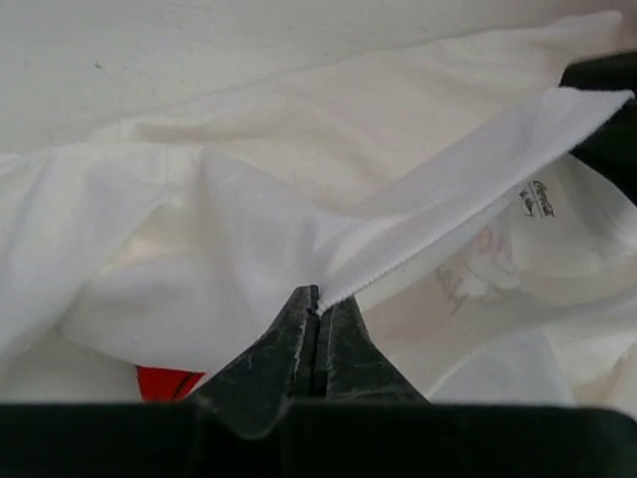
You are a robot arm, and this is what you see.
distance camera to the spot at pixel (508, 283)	23.6 cm
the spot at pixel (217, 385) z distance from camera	8.8 cm
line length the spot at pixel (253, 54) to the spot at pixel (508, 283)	18.3 cm
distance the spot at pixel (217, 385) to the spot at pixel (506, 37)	33.0 cm
